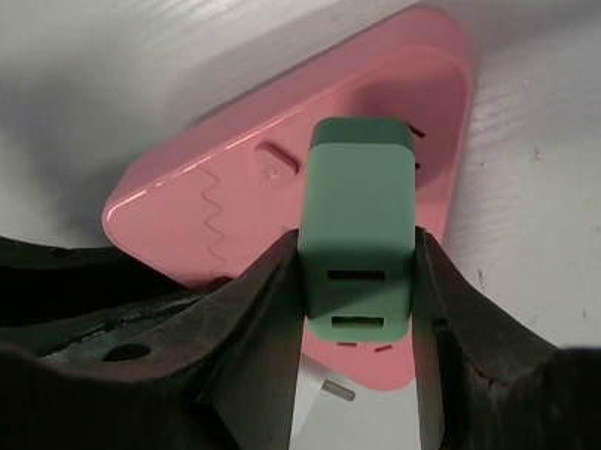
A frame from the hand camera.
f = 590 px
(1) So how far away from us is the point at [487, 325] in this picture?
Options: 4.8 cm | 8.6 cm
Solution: 8.6 cm
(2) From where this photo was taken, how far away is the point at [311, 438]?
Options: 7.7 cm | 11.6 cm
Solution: 7.7 cm
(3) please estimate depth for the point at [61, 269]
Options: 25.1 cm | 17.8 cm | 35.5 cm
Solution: 25.1 cm
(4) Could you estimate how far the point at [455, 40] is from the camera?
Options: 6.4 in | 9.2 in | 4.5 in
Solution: 6.4 in
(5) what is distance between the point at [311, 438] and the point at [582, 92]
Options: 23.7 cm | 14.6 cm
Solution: 14.6 cm
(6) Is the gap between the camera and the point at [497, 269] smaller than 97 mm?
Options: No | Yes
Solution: No
